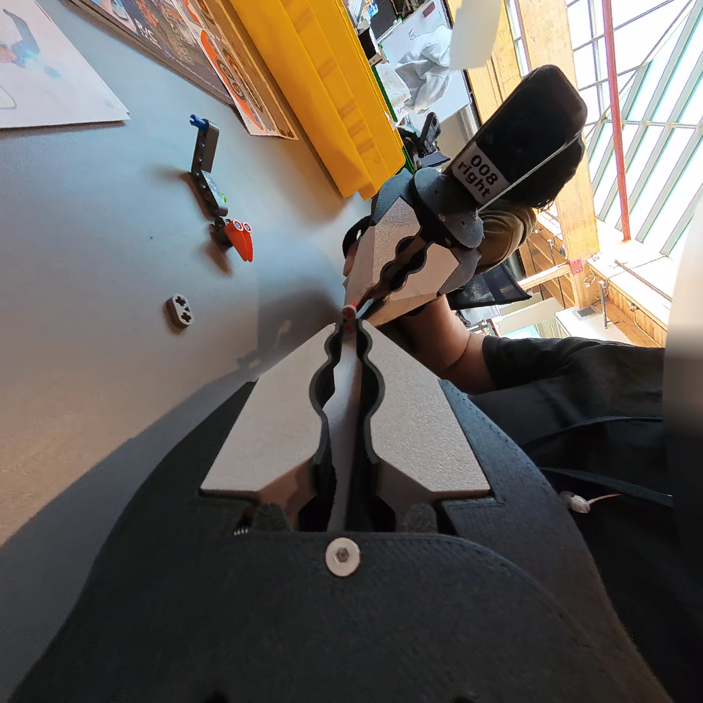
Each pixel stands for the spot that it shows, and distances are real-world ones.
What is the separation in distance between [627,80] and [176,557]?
8.092 meters

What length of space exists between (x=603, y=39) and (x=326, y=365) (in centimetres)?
760.7

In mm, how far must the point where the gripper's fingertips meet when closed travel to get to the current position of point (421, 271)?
71

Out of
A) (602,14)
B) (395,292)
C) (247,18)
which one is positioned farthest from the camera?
(602,14)

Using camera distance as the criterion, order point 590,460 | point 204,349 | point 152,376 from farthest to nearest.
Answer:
point 590,460 > point 204,349 > point 152,376

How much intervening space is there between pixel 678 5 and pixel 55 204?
783.2 cm

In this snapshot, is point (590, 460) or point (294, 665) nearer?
point (294, 665)

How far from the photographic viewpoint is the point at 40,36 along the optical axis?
0.126 metres

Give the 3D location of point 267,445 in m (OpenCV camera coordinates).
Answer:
(-0.021, 0.024, 0.075)

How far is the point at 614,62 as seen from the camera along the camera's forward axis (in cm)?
440.0

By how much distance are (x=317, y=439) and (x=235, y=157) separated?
0.246 metres

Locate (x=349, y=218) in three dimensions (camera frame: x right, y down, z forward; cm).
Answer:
(-0.4, -20.3, 44.9)

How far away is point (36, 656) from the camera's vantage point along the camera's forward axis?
71mm

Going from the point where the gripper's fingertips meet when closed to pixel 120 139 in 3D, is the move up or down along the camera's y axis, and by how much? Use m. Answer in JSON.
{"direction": "up", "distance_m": 0.089}

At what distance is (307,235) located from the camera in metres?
0.294

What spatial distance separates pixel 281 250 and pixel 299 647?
241mm

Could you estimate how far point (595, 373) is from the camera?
33.7 centimetres

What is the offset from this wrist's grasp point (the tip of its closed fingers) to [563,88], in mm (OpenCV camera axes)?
(114, -126, 5)

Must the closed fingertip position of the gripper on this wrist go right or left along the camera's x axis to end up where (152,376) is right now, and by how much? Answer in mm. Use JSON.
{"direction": "left", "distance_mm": 79}

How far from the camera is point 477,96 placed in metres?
4.910

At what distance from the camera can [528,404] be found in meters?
0.340

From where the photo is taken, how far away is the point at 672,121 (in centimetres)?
468.8

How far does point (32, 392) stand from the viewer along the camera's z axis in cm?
8.7

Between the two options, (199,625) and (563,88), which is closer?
(199,625)

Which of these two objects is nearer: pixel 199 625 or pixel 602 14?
pixel 199 625

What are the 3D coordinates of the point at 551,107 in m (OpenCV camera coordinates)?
(0.112, -0.136, 0.164)

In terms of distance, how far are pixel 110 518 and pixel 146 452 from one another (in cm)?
2.1
